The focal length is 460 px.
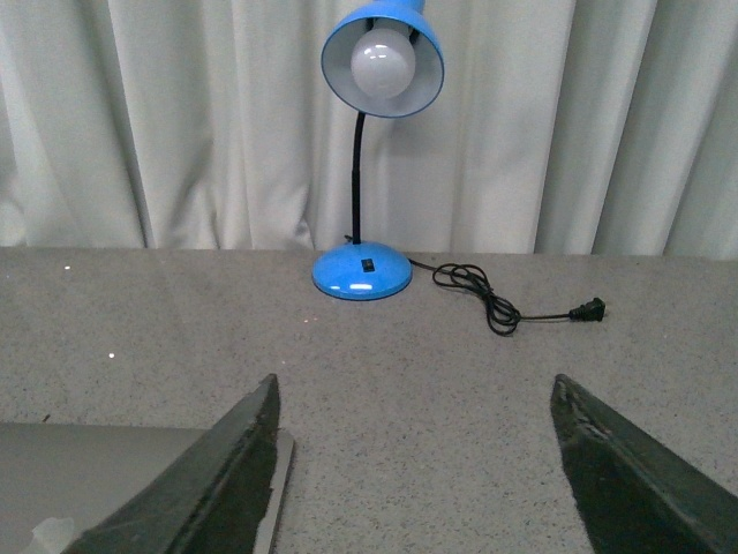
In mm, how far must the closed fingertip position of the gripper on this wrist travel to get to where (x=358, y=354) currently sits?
403

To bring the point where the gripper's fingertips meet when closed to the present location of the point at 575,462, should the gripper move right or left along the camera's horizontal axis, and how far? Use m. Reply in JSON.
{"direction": "right", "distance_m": 0.032}

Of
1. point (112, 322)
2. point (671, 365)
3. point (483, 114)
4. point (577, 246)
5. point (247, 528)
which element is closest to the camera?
point (247, 528)

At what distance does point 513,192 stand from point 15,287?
0.706 meters

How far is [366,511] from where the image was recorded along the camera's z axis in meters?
0.341

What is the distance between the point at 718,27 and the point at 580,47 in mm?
149

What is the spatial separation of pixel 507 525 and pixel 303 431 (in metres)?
0.183

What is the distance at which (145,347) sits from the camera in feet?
1.681

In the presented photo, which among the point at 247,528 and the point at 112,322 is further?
the point at 112,322

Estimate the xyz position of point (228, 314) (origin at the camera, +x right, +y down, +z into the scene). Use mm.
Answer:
(-175, 39, 569)

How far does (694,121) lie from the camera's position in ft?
1.924

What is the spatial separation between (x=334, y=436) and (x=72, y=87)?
56.2cm

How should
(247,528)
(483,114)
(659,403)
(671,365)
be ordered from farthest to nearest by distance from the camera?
(483,114), (671,365), (659,403), (247,528)

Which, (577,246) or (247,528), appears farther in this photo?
(577,246)

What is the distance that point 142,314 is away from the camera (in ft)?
1.863

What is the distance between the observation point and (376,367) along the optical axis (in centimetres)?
48.2

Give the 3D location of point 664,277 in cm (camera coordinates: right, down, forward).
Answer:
(41.0, -0.7, 63.4)

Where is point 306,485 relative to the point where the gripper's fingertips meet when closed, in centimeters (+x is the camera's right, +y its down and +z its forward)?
(-5.8, 13.8, 26.1)

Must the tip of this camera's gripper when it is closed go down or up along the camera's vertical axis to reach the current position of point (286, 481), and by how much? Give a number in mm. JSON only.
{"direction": "down", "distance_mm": 135}

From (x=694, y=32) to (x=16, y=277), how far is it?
0.946 m

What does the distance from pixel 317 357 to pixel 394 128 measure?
323 millimetres

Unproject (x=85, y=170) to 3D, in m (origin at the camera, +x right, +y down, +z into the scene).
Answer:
(-0.404, -0.160, 0.647)

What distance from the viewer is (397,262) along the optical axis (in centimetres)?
63.4

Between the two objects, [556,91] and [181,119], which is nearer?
[556,91]

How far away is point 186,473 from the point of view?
6.8 cm

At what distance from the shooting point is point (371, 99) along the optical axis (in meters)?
0.461

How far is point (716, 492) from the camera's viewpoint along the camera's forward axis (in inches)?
2.66
